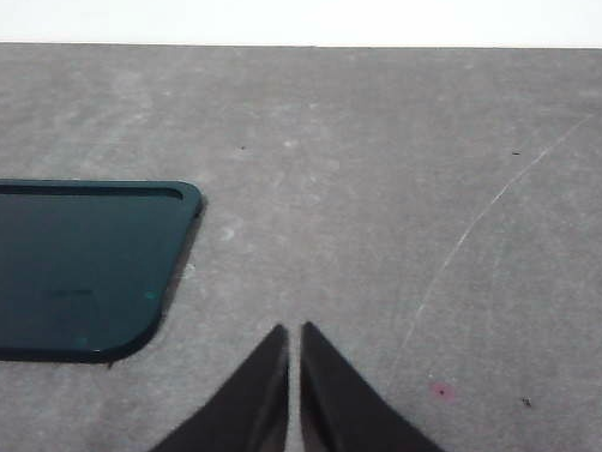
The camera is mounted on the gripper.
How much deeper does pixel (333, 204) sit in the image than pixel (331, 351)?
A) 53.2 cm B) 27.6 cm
B
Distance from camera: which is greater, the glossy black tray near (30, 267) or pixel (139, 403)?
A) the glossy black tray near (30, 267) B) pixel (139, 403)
A
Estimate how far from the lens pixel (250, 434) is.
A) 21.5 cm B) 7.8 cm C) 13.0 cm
B
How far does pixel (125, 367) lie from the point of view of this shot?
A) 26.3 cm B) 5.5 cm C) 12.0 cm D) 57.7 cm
A
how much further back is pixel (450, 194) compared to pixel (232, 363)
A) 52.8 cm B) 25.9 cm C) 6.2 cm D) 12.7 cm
D
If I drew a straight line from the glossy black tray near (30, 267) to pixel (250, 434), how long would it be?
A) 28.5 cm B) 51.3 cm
A
